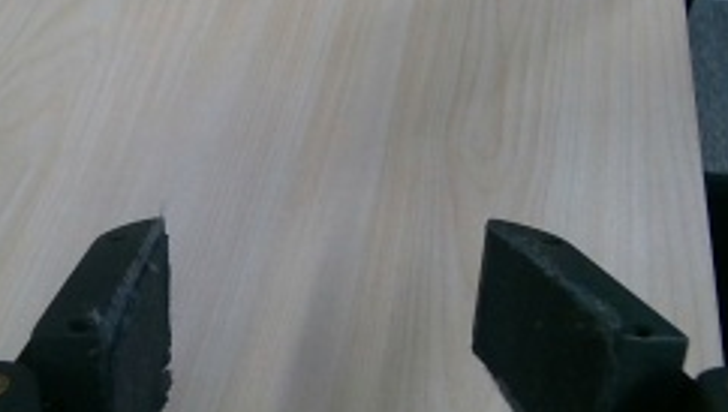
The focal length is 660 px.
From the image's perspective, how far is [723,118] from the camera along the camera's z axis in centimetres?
118.5

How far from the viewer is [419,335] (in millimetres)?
198

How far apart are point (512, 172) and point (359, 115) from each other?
5.8cm

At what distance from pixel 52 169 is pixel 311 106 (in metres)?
0.10

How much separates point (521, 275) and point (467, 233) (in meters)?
0.13

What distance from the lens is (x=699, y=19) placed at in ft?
4.33

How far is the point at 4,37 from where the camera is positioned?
258 millimetres

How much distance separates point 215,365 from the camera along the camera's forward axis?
187mm

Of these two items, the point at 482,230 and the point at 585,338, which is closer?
the point at 585,338

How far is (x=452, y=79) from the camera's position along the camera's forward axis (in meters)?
0.26

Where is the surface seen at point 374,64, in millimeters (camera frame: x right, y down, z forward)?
(3, -55, 258)

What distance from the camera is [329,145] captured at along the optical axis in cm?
23.5

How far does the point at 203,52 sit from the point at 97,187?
0.240 ft

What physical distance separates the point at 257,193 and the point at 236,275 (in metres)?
0.03

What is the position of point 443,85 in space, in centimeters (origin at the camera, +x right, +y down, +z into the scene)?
(2.9, -4.5, 25.4)

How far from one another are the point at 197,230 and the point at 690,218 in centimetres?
16.0

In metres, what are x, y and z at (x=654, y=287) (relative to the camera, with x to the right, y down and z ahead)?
(0.087, 0.025, 0.213)

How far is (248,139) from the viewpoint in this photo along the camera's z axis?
0.23 metres

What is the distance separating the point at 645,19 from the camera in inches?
11.03

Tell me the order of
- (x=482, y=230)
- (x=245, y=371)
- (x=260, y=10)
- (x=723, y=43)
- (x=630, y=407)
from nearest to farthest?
(x=630, y=407), (x=245, y=371), (x=482, y=230), (x=260, y=10), (x=723, y=43)

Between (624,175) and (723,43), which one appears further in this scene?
(723,43)

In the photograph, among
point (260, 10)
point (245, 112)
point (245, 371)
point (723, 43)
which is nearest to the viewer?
point (245, 371)

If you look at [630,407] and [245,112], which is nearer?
[630,407]
